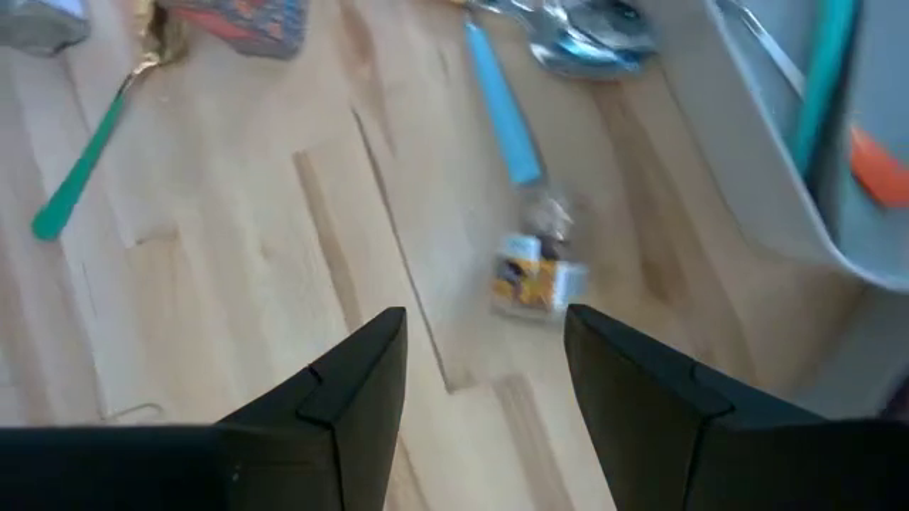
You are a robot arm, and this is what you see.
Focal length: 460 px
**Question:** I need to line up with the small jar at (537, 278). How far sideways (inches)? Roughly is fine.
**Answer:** right: 1 inch

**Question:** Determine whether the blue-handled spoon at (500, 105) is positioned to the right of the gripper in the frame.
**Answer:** yes

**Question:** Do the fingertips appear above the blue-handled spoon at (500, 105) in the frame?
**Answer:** no

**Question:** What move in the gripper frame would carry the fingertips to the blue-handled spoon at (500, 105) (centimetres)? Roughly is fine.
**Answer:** right: 1 centimetre; up: 4 centimetres; forward: 14 centimetres

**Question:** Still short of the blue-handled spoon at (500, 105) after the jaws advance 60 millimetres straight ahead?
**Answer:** yes

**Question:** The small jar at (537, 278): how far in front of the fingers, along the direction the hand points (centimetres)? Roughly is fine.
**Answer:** 8 centimetres

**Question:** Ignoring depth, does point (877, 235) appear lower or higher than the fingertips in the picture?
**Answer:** higher

